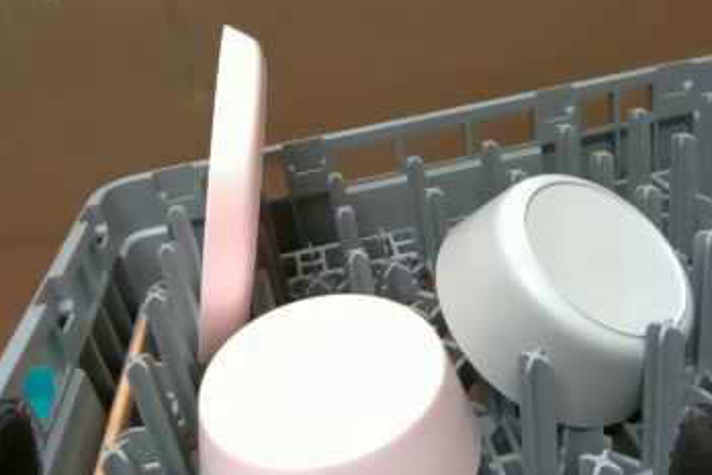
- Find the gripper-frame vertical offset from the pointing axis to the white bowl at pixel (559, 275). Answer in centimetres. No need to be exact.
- 7 centimetres down
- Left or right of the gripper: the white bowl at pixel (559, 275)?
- Right
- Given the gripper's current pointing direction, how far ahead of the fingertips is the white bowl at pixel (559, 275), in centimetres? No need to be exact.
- Around 16 centimetres
